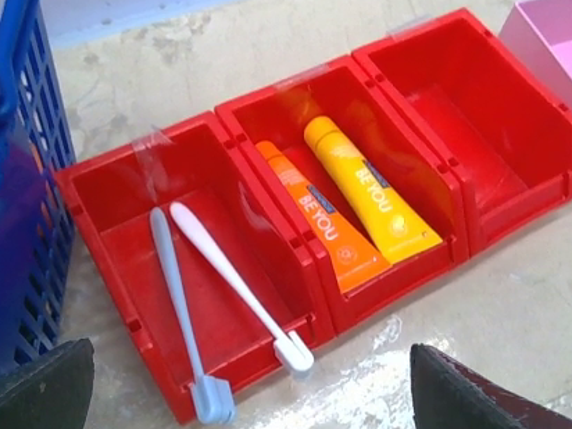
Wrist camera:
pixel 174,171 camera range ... 42 cm
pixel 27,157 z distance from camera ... 29 cm
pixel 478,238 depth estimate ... 40 cm
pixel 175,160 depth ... 41 cm
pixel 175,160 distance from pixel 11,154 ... 15 cm
